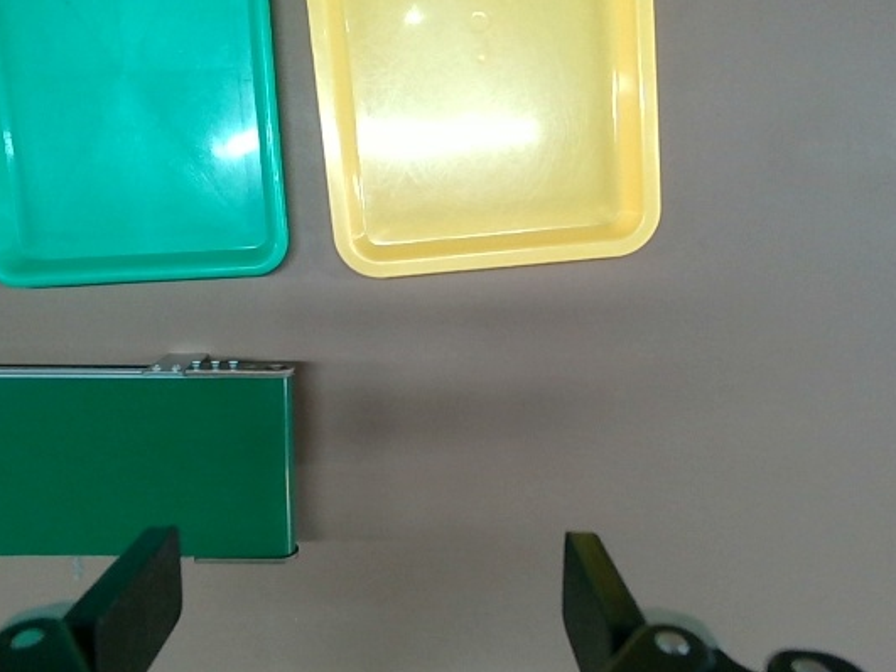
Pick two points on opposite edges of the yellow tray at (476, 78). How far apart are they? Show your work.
Real span ≈ 26.7 cm
Edges: (318, 91), (657, 80)
Apparent span = √((657 - 318)² + (91 - 80)²) = 339 px
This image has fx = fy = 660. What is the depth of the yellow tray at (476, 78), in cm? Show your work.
Distance from the camera = focal length × real span / apparent span = 660 × 26.7 / 339 = 52.0 cm
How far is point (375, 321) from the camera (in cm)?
56.4
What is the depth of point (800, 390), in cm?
57.6
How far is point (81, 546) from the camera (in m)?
0.520
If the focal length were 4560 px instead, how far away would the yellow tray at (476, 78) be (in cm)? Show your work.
Distance from the camera = focal length × real span / apparent span = 4560 × 26.7 / 339 = 359.2 cm
